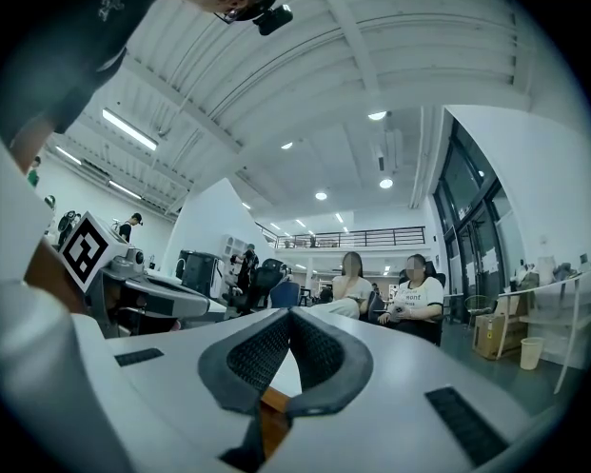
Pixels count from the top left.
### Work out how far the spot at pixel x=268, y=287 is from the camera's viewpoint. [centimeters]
181.3 centimeters

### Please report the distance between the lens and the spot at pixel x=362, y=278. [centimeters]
128.8 centimeters

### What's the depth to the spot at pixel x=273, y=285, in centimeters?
184.3 centimeters

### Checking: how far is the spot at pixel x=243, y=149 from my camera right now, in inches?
69.8 inches

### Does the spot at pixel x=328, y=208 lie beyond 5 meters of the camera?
yes

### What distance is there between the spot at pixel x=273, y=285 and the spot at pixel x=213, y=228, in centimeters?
269.8 centimeters

